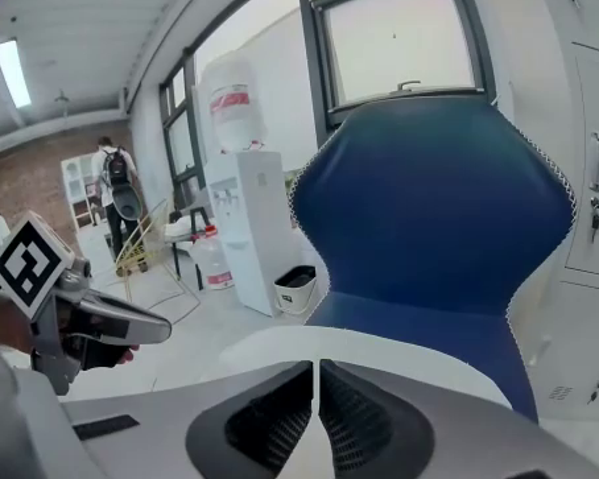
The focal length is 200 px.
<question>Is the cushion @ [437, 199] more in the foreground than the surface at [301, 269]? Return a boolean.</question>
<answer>True</answer>
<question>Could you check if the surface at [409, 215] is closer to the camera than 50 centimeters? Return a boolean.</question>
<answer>True</answer>
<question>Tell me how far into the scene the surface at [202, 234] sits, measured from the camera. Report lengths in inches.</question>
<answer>47.7 inches</answer>
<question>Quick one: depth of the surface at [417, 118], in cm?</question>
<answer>29.8 centimeters</answer>
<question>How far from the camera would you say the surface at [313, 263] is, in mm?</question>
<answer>1194 millimeters</answer>
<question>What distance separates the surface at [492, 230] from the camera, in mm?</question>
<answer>227 millimeters</answer>
